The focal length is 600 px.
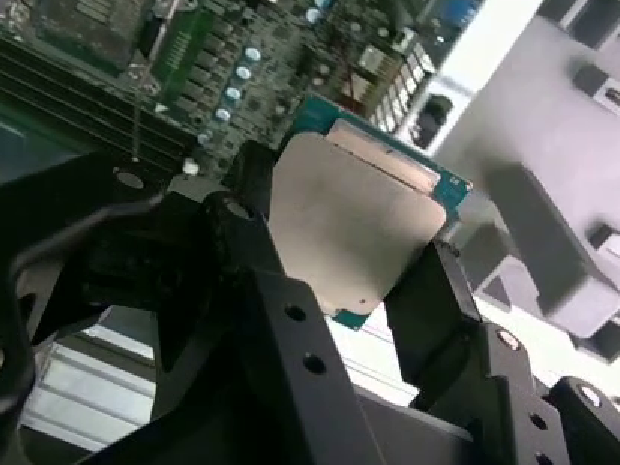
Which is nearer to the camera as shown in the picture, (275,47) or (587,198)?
(275,47)

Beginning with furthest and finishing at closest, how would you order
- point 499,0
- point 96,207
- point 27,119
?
point 27,119 > point 499,0 > point 96,207

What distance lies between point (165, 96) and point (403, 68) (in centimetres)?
14.6

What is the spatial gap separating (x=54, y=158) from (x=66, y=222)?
0.312m

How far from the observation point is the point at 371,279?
15.4cm

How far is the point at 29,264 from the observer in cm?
7.9

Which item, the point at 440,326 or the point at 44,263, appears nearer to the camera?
the point at 44,263

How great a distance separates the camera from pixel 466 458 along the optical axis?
88mm

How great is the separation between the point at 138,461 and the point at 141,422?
50.6cm

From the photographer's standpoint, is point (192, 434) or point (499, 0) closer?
point (192, 434)

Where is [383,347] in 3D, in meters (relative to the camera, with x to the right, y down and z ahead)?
(0.060, 0.094, 0.484)

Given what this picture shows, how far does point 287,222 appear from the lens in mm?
146

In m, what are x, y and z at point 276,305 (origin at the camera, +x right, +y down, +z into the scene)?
(-0.005, 0.011, 0.086)

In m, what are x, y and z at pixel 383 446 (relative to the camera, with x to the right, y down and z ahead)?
(0.010, 0.029, 0.081)

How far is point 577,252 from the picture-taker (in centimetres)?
29.7

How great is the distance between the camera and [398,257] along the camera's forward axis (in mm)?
150

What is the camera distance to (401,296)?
0.153 meters

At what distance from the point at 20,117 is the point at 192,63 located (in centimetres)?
11.7

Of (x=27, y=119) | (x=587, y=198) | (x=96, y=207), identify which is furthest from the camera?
(x=587, y=198)

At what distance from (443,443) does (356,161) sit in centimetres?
6.9

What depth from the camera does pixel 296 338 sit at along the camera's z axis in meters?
0.081

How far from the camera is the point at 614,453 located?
101 millimetres

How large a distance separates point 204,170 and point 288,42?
0.097 meters
